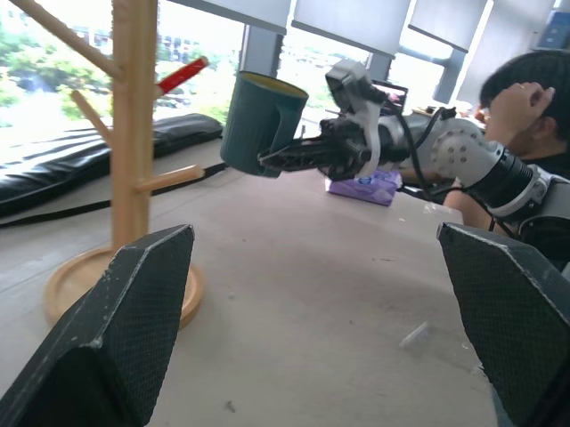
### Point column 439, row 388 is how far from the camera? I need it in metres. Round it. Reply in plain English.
0.28 metres.

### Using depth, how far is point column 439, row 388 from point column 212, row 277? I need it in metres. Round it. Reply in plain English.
0.22 metres or so.

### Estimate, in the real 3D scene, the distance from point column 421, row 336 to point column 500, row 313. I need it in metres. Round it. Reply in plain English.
About 0.29 metres.

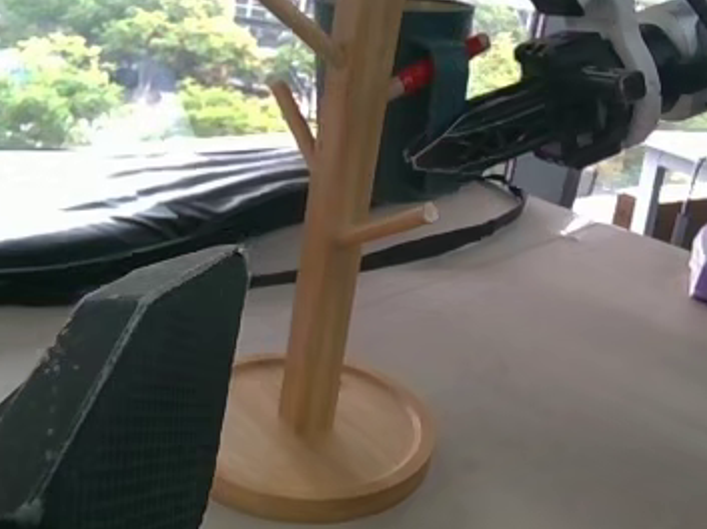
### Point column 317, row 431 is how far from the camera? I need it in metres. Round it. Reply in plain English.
0.37 metres.

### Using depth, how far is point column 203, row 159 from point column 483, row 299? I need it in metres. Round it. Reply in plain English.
0.27 metres or so.

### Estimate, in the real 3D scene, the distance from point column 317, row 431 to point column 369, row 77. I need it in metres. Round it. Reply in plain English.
About 0.16 metres.

